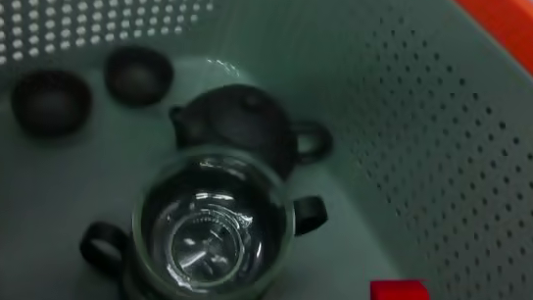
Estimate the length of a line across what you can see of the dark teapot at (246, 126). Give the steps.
Actual size ≈ 10.9 cm
Endpoints: (184, 107), (328, 151)
Size in pixels = sqrt((328 - 184)^2 + (151 - 107)^2) = 151 px
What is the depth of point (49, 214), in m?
0.36
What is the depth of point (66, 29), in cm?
37.9
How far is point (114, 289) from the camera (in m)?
0.34
